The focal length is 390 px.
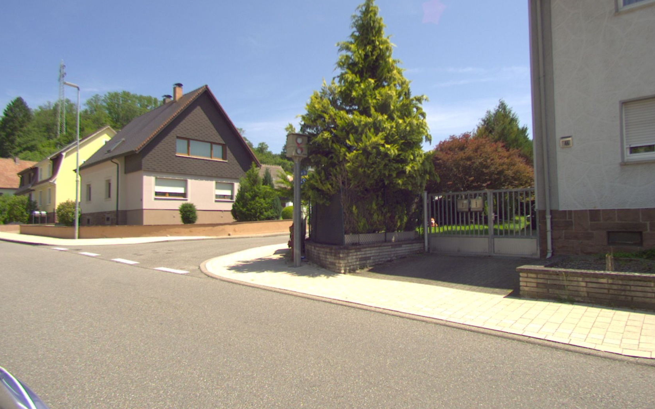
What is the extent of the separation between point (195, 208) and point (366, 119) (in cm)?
2122

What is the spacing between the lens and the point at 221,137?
94.8 ft

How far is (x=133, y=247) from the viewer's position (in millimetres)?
17443

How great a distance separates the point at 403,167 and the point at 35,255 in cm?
1385

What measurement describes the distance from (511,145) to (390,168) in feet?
49.6

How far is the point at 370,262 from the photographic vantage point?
9.19 meters

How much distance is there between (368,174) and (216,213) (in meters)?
21.6

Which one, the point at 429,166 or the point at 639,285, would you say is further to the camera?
the point at 429,166

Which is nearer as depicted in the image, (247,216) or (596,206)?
(596,206)

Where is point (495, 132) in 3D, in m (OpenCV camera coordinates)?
(9.69, -4.05, 22.37)

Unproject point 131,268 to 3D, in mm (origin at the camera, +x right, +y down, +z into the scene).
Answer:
(-5404, 1706, 10975)

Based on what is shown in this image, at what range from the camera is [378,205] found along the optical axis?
9661mm

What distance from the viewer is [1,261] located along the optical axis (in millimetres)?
12976

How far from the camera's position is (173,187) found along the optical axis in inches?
1045

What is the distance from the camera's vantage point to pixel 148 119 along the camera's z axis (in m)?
32.5

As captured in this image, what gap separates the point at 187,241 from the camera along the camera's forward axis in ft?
64.6

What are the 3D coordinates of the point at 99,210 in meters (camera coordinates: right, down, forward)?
(-16.66, 0.43, 29.19)

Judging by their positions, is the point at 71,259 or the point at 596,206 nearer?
the point at 596,206

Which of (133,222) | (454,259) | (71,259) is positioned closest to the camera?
(454,259)

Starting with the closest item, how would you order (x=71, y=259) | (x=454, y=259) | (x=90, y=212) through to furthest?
(x=454, y=259), (x=71, y=259), (x=90, y=212)

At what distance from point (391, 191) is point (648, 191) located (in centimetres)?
529

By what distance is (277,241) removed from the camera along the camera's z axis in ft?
63.2

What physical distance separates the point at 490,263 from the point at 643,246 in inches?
116
